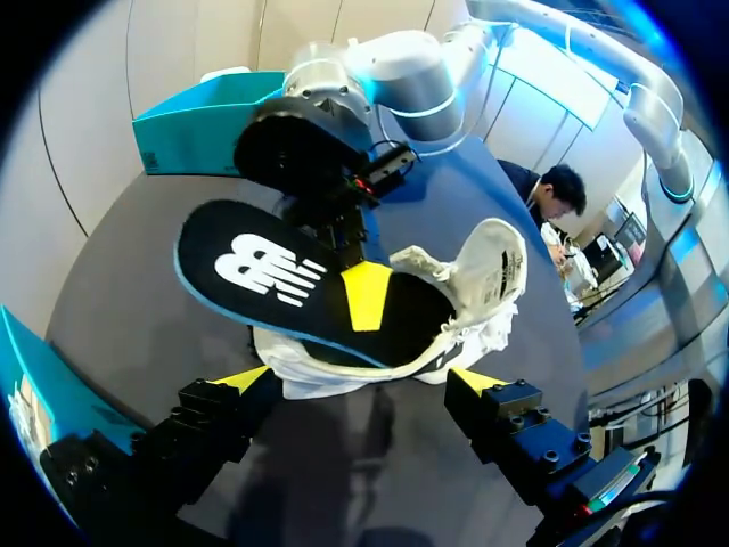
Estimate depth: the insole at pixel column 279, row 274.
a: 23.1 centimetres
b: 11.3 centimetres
b
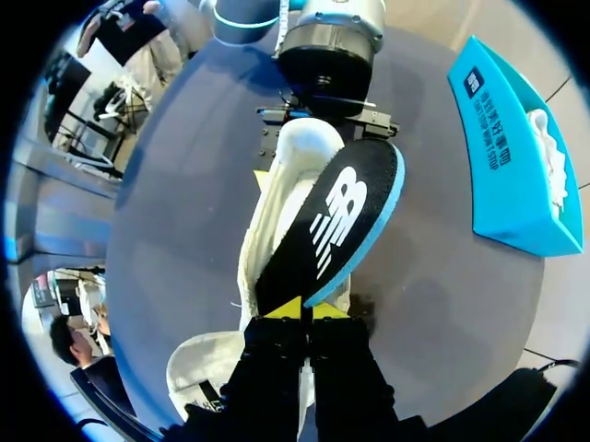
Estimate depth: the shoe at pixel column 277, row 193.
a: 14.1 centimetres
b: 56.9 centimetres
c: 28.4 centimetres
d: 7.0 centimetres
a
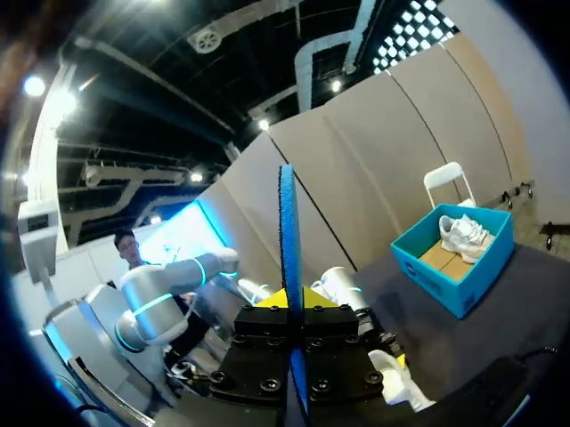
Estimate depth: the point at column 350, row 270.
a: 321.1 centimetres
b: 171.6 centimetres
b
